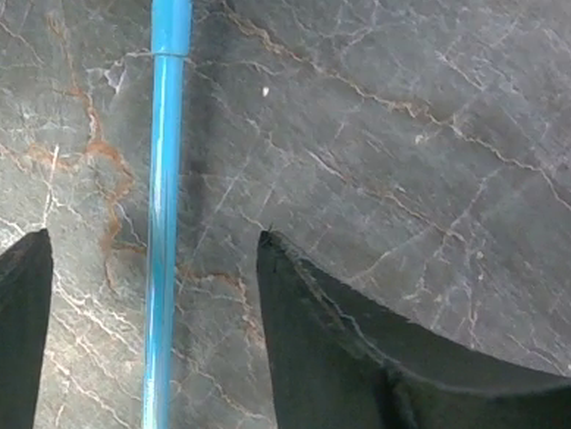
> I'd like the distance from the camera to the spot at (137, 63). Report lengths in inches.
6.2 in
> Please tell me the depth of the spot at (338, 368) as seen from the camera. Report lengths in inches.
3.4 in
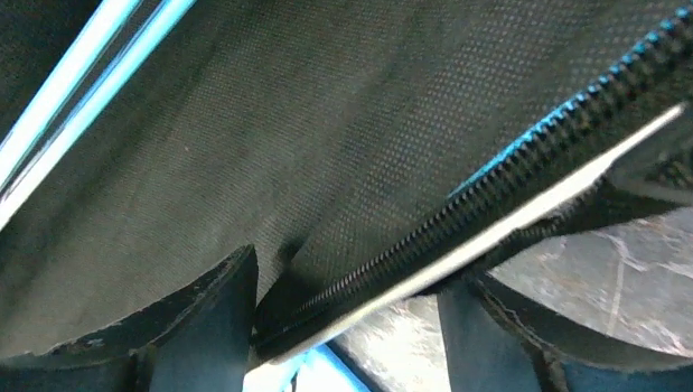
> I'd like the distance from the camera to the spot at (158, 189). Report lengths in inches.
8.0 in
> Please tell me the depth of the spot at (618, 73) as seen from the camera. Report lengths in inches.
3.0 in
